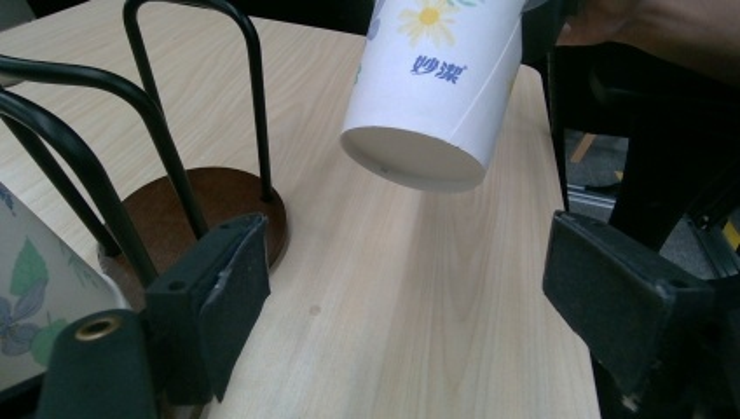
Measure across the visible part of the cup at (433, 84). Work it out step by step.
Actual size ~ 5.1 cm
Endpoints: (359, 64), (506, 104)
Size in pixels = sqrt((506 - 359)**2 + (104 - 64)**2) = 152 px
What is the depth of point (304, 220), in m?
0.25
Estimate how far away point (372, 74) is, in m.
0.12
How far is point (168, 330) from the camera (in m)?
0.06
